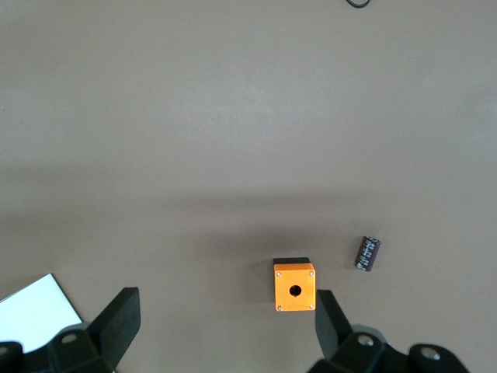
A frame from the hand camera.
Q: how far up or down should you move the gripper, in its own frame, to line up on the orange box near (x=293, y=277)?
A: 14.4 centimeters down
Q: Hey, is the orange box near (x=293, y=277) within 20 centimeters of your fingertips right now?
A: No
